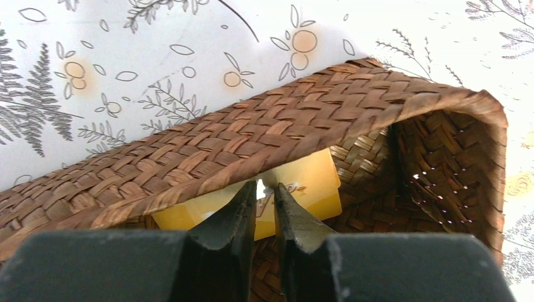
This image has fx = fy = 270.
> Determine whether the gripper is lined up with the yellow-gold card at (308, 177) to a tolerance of 1 cm.
no
> Depth estimate for the yellow-gold card at (308, 177), please.
Roughly 14.9 cm from the viewpoint.
